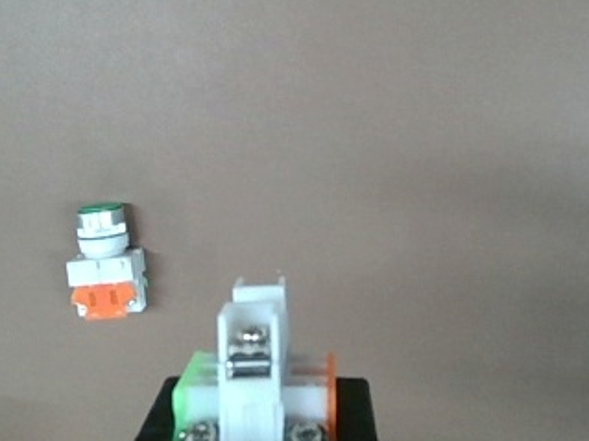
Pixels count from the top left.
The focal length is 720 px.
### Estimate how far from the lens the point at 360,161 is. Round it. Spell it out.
Forty-one centimetres

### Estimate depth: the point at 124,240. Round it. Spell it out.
Forty-one centimetres

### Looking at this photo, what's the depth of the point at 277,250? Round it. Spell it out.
Forty-two centimetres

